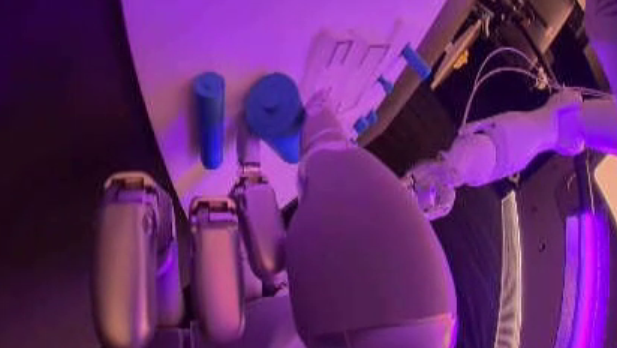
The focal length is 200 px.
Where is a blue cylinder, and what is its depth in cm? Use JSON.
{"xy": [208, 117], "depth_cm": 8.9}
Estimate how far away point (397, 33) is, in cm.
18.3
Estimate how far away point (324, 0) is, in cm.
10.3
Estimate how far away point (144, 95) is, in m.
0.070
